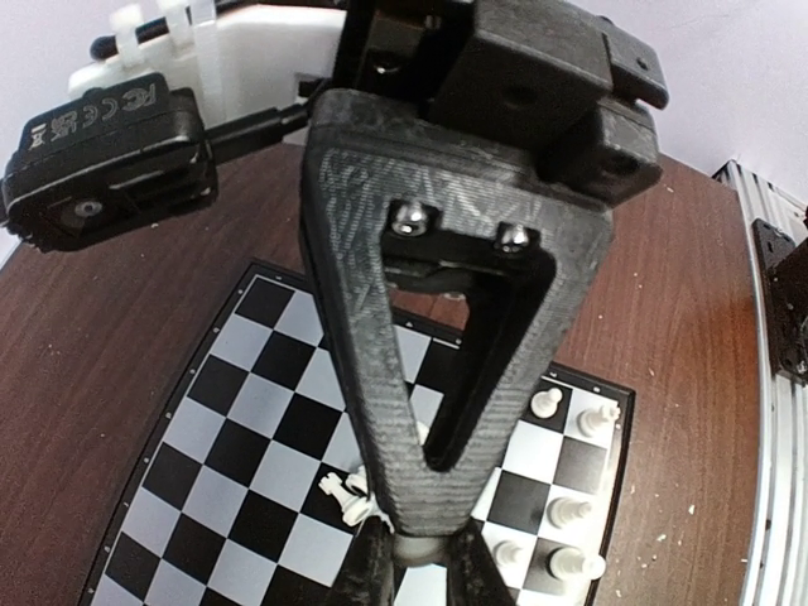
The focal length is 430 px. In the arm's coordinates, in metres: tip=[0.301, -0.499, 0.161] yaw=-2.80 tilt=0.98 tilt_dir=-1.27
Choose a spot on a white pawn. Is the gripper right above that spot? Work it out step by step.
White pawn: at (571, 564)
Where the gripper would land: (420, 535)
Error right in the image ≈ 0.089 m
Error up in the image ≈ -0.017 m
Image right, in the arm's axes = (cos(yaw), sin(yaw)) = (cos(-2.80), sin(-2.80)) = (-0.942, -0.335)
Image up, in the arm's axes = (-sin(yaw), cos(yaw)) = (0.335, -0.942)
Move = error right × image right + error up × image up = 0.089 × (-0.942, -0.335) + (-0.017) × (0.335, -0.942) = (-0.090, -0.014) m
Goal = tip + move = (0.301, -0.499) + (-0.090, -0.014) = (0.211, -0.513) m
Length of the move = √((-0.090)² + (-0.014)²) = 0.091 m
Lined up (within 0.02 m)? 0.091 ≥ 0.02, so no
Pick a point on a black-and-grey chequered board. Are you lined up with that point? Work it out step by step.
Black-and-grey chequered board: at (225, 520)
Where the gripper would land: (420, 535)
Error right in the image ≈ -0.100 m
Error up in the image ≈ 0.004 m
Image right, in the arm's axes = (cos(yaw), sin(yaw)) = (cos(-2.80), sin(-2.80)) = (-0.942, -0.335)
Image up, in the arm's axes = (-sin(yaw), cos(yaw)) = (0.335, -0.942)
Move = error right × image right + error up × image up = -0.100 × (-0.942, -0.335) + 0.004 × (0.335, -0.942) = (0.096, 0.030) m
Goal = tip + move = (0.301, -0.499) + (0.096, 0.030) = (0.397, -0.469) m
Length of the move = √(0.096² + 0.030²) = 0.101 m
Lined up (within 0.02 m)? 0.101 ≥ 0.02, so no
